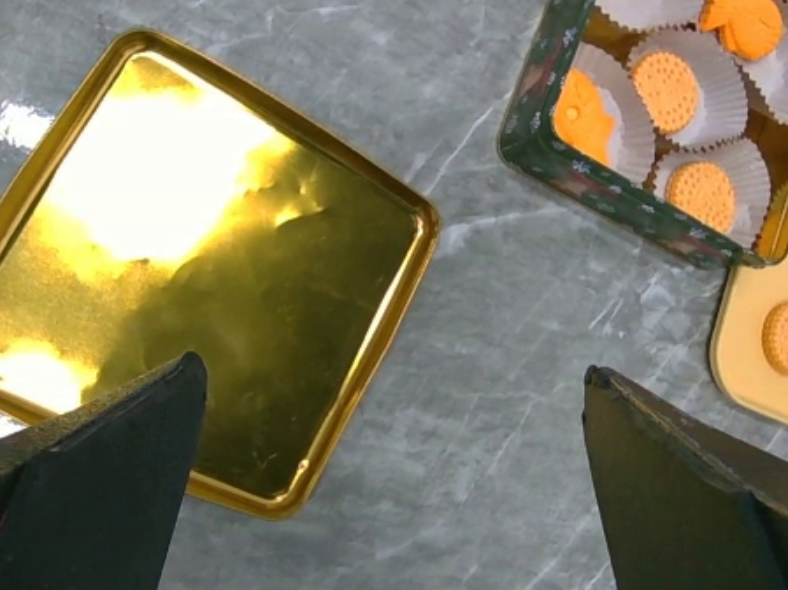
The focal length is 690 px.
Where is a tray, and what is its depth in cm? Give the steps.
Position in the image: (181, 213)
Endpoints: (11, 185), (371, 376)
Span in the image = √((371 − 11)² + (376 − 185)²) = 408 px
Physical span ≈ 18.3 cm
Depth = focal length × physical span / span in the image = 690 × 18.3 / 408 = 30.9 cm
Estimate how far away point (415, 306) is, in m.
0.362
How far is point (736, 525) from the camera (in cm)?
7.7
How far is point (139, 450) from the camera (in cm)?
11.6
